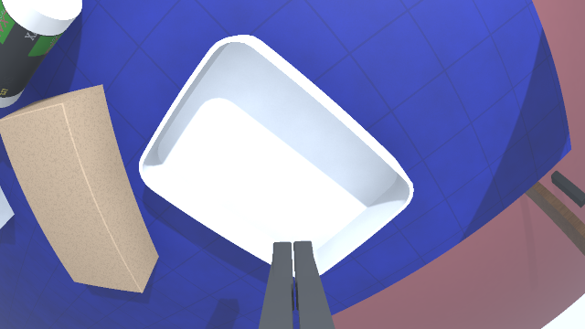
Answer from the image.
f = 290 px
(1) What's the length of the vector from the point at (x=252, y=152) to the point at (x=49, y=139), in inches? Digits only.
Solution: 5.7
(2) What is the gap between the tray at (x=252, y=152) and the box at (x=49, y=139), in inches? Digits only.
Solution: 1.3
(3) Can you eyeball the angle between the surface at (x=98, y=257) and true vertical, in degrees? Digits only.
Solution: 90
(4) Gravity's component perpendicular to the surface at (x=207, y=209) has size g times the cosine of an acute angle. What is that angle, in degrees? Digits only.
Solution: 90
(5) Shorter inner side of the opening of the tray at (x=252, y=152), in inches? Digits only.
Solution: 4.5
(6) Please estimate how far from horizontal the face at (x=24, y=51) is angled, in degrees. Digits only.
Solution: 60
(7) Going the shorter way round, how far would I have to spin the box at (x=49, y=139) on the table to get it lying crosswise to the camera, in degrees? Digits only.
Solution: 87
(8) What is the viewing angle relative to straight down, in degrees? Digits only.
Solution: 27
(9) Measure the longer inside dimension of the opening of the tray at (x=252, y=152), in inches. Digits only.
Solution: 6.2
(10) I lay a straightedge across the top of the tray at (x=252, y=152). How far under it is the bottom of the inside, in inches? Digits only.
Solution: 1.1
